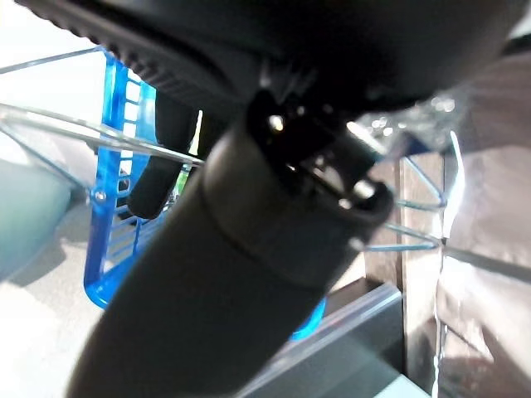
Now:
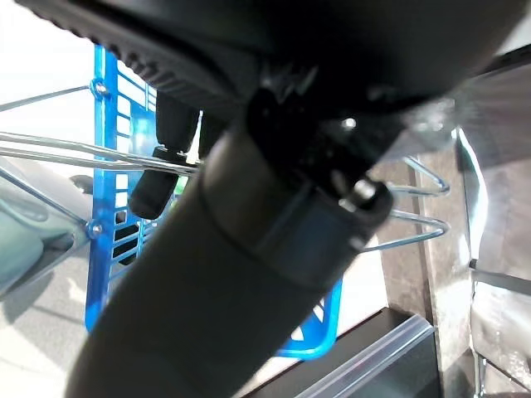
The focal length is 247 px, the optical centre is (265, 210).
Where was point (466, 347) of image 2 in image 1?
[430, 314]
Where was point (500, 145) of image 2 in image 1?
[480, 132]
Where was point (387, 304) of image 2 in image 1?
[364, 274]
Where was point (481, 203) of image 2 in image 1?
[458, 186]
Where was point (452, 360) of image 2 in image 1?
[417, 324]
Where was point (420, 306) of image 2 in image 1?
[392, 276]
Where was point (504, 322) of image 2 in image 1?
[465, 294]
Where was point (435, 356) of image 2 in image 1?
[401, 320]
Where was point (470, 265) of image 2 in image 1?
[441, 242]
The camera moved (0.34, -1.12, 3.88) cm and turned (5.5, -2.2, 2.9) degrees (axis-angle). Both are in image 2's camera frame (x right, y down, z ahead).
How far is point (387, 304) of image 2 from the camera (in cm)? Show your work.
Match in image 1: (364, 274)
Lens distortion: small
With the camera's turn undone = (364, 274) rotated by (-5.5, 2.2, -2.9) degrees = (382, 296)
Shift in y = 296 - 304 = -8 px, too small to triangulate
Depth ≈ 71.1 cm
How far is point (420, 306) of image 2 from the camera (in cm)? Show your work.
Match in image 1: (392, 276)
Lens distortion: small
With the camera's turn undone = (392, 276) rotated by (-5.5, 2.2, -2.9) degrees = (412, 297)
Shift in y = 297 - 306 = -9 px, too small to triangulate
Depth ≈ 62.9 cm
